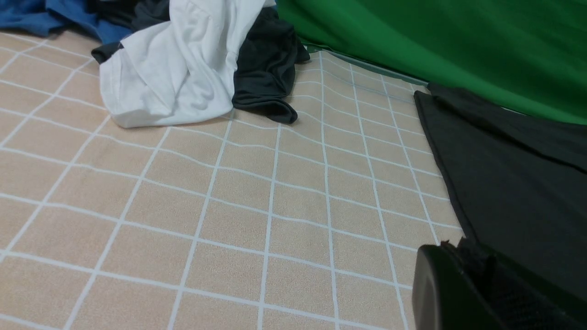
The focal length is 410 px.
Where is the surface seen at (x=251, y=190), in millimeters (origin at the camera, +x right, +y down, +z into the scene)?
(-35, 17, 340)

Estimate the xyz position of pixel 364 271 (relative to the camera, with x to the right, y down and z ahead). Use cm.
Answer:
(5.2, 7.6, 30.9)

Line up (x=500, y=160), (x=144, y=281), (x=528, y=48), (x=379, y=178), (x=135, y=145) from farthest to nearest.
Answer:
(x=528, y=48) → (x=500, y=160) → (x=379, y=178) → (x=135, y=145) → (x=144, y=281)

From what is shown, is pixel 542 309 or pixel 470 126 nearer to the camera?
pixel 542 309

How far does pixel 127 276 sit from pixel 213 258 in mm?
54

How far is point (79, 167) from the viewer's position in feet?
1.00

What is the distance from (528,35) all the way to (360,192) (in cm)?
39.6

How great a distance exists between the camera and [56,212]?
0.27 m

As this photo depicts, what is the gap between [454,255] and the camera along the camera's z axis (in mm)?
106

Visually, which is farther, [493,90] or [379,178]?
[493,90]

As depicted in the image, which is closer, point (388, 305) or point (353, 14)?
point (388, 305)

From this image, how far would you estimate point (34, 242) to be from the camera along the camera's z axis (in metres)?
0.25

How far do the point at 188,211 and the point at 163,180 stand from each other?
1.45 inches

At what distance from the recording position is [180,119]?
0.38 meters

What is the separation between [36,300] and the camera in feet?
0.73

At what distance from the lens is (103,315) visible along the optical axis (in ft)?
0.75

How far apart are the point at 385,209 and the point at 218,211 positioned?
0.15 meters

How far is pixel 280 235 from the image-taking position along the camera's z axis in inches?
12.24

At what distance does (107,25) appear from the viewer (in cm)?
44.7

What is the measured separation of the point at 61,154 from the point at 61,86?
9.7 cm

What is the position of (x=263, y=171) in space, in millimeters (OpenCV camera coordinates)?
(-28, 1, 364)

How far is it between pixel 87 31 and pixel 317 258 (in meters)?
0.37

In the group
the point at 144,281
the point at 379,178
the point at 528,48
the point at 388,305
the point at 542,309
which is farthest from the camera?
the point at 528,48
